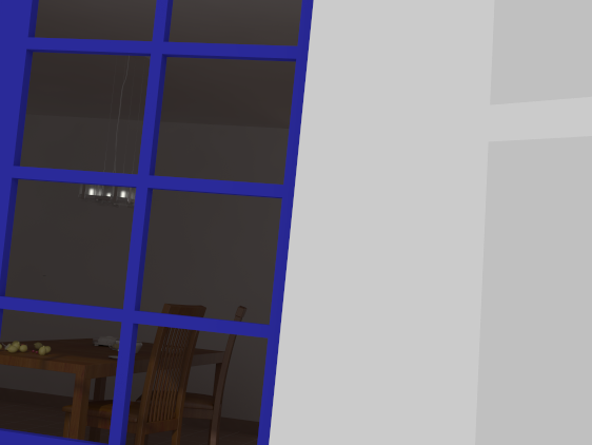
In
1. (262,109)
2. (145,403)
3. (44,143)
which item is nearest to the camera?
(145,403)

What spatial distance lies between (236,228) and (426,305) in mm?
5802

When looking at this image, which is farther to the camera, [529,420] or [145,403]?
[145,403]

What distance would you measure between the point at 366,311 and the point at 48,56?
4494 millimetres

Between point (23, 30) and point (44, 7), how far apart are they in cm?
255

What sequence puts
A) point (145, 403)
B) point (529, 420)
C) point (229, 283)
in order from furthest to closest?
point (229, 283) > point (145, 403) > point (529, 420)

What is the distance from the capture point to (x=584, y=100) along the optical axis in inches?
77.7

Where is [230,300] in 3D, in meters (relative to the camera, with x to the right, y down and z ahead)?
(-0.54, 0.64, 7.74)

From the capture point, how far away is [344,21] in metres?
2.16

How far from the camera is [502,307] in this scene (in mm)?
1981

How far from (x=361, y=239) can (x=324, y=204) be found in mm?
120

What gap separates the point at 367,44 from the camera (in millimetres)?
2134

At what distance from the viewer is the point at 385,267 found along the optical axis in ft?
6.79

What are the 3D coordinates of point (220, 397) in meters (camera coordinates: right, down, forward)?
(-0.44, 1.02, 5.46)

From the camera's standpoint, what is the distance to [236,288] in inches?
304

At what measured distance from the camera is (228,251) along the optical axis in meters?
7.79

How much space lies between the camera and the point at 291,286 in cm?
213

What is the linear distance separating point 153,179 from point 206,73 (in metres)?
3.75

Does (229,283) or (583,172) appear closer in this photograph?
(583,172)

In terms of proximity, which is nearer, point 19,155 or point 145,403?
point 19,155

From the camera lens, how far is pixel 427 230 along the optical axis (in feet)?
6.72

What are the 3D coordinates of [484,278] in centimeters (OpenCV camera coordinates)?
(41, 12, 200)

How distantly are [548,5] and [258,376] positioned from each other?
5.90 meters
